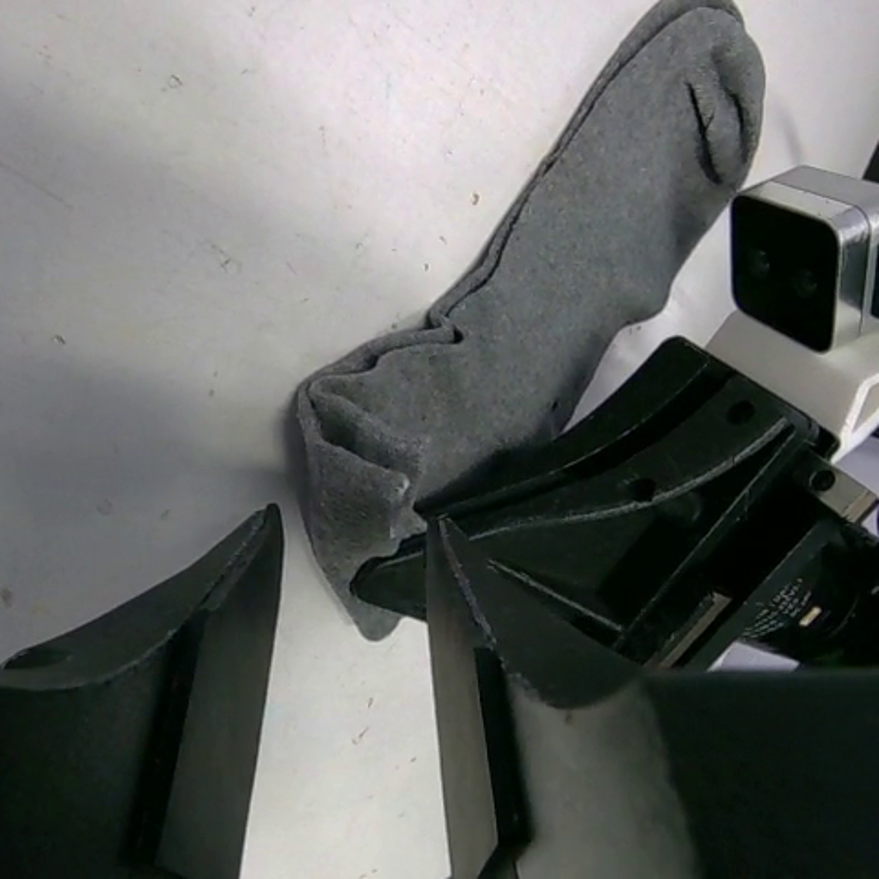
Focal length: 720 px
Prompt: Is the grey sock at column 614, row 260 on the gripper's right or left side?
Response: right

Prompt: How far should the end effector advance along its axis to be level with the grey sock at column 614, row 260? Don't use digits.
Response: eleven centimetres

